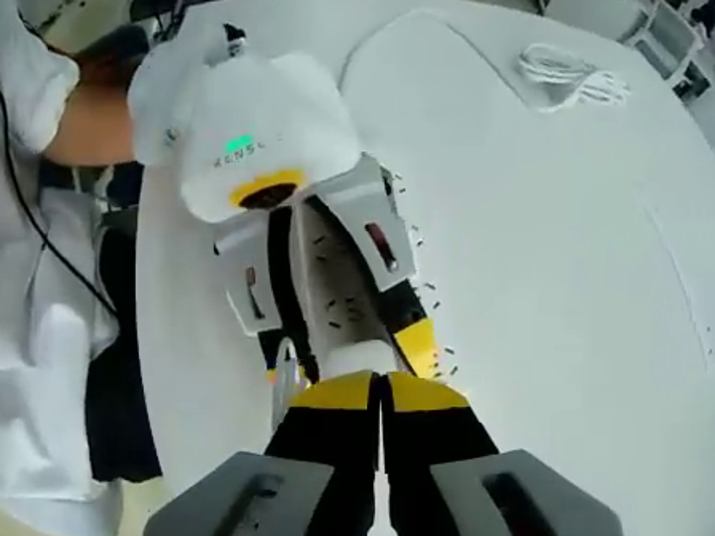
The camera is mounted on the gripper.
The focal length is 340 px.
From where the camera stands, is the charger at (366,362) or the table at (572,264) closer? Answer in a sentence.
Of the two, the charger at (366,362) and the table at (572,264), the one nearest the camera is the charger.
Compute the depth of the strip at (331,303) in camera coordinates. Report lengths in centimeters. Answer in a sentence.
The distance between the lens and the strip at (331,303) is 21.7 cm.
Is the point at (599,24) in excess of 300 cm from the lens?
No.
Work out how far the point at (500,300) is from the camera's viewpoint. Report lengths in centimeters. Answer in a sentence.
From the lens, the point at (500,300) is about 25.9 cm away.
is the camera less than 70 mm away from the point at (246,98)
No.
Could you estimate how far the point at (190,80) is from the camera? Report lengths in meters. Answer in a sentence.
Looking through the camera, the point at (190,80) is about 0.106 m away.
